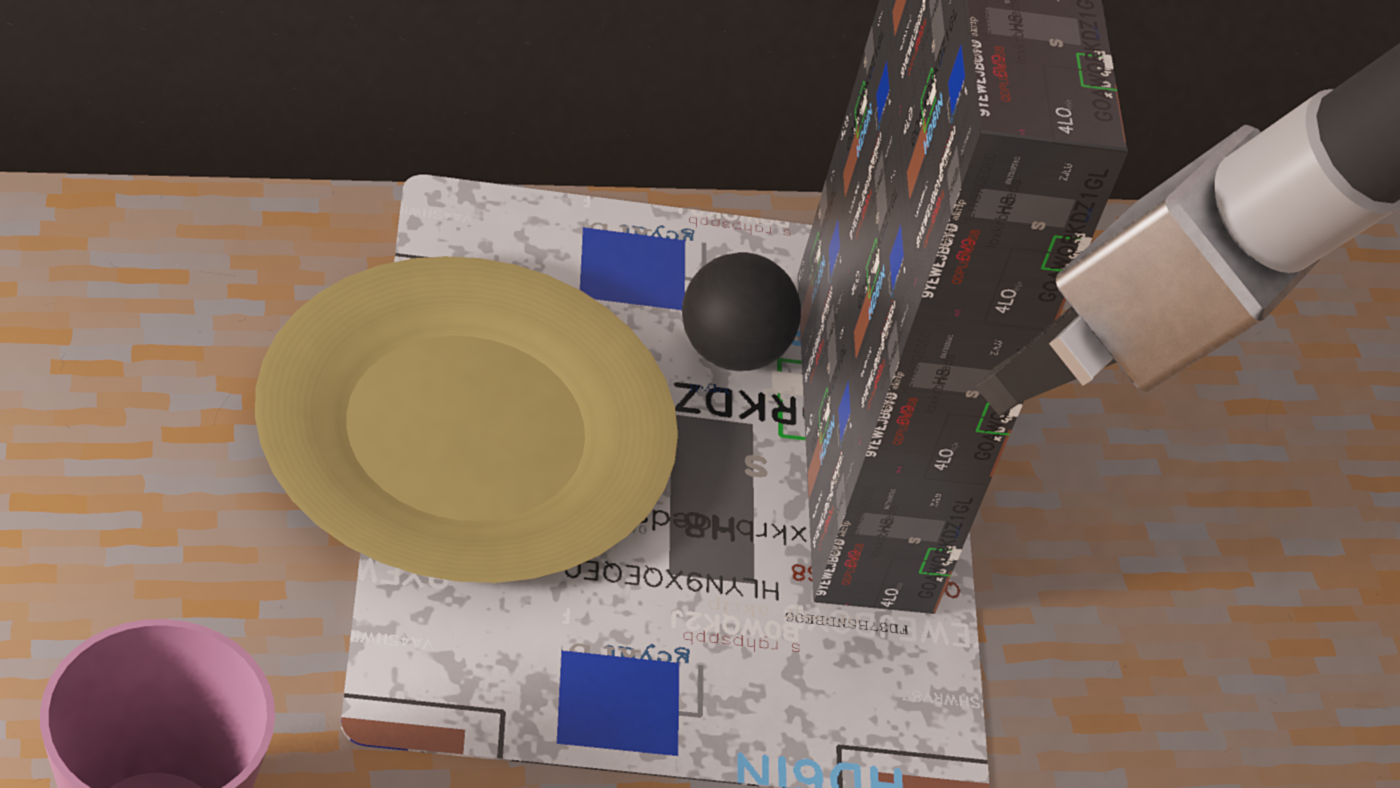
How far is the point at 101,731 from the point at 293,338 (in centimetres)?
24.3

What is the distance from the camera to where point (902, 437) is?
1071mm

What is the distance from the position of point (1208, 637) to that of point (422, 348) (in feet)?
1.274

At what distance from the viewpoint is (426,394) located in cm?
119.3

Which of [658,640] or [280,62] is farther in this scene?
[280,62]

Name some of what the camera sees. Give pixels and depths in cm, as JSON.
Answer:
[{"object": "plate", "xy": [466, 419], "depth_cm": 118.8}]

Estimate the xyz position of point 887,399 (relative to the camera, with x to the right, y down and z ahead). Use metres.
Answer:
(0.076, 0.002, 1.053)

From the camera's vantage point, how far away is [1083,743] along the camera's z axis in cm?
113.7

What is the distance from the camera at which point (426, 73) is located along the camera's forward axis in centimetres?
157.1

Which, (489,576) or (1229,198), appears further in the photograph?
(489,576)

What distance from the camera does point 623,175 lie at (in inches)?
65.46

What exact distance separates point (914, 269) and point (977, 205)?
0.063 meters

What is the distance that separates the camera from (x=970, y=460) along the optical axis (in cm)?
108.3

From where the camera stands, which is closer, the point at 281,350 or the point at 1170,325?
the point at 1170,325

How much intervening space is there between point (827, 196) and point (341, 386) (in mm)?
247

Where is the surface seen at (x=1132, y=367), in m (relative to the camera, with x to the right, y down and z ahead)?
(0.148, -0.009, 0.885)

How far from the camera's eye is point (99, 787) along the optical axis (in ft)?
3.370

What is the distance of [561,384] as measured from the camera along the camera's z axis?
1.212 metres
